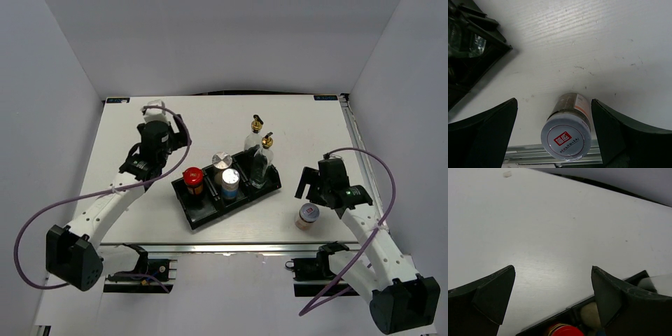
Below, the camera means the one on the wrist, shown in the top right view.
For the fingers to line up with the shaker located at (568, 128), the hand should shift 16 mm to the right.
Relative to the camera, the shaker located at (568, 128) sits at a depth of 156 mm.
